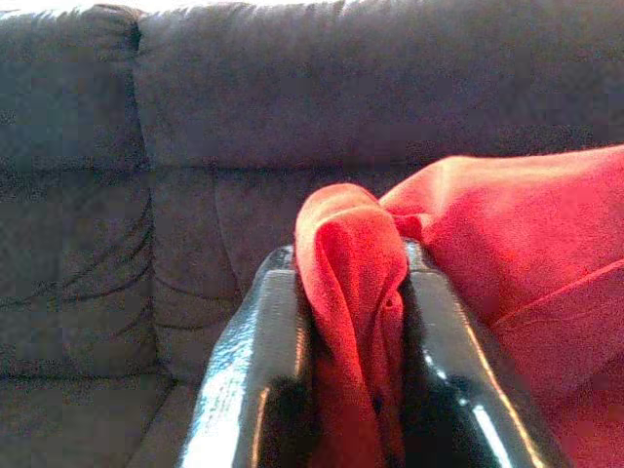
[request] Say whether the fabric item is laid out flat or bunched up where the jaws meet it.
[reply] bunched up
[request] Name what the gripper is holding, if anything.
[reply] a red cloth
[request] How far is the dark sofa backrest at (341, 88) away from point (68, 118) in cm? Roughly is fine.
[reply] 34 cm
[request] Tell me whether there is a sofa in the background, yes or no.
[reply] yes
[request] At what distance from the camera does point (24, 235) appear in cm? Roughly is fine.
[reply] 54 cm
